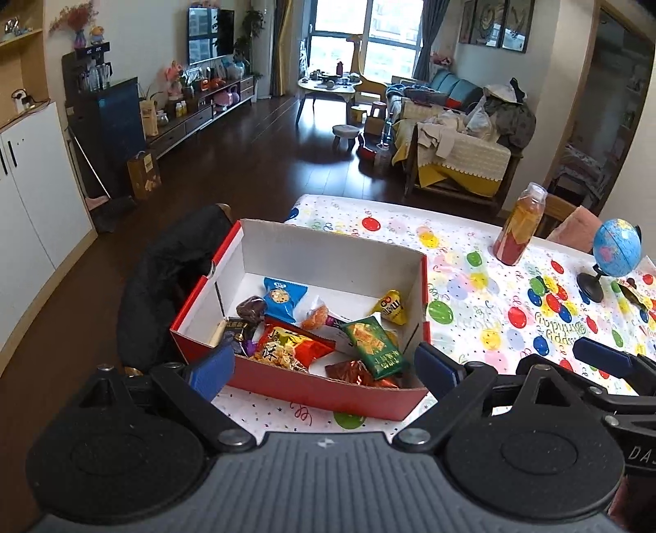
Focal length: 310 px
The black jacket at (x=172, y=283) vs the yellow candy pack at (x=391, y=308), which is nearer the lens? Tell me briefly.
The yellow candy pack, I think.
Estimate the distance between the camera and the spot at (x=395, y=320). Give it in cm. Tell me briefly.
Roughly 43.8 cm from the viewpoint.
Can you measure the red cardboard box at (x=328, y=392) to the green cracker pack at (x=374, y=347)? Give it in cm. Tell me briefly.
I get 8.0 cm.
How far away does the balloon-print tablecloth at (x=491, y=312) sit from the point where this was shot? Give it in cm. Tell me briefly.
48.9 cm from the camera.
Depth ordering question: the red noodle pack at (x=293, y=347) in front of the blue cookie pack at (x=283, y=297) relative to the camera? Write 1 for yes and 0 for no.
1
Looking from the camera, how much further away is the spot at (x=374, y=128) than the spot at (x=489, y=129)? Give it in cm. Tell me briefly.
It's 99.9 cm farther away.
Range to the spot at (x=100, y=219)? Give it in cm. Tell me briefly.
Around 164.3 cm.
